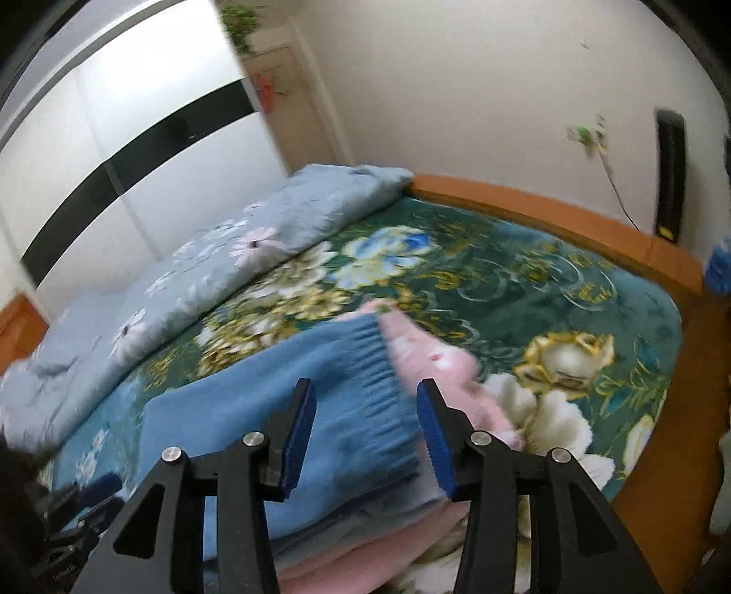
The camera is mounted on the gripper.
What's the length of the vector from the bed at pixel (571, 293) to the pink clothes at pixel (430, 361) (inches)? Just the number.
9.6
Measured from the camera, is the bed at pixel (571, 293) farther than the pink clothes at pixel (430, 361)? Return a boolean.
true
What's the distance from my viewpoint to the surface at (318, 118) (inches)? Just the number.
111.5
How far off is the surface at (141, 289) from whoever took this picture (inches)? Just the number.
34.5
Which is the closer of the two, the surface at (327, 160) or the surface at (378, 363)?
surface at (378, 363)
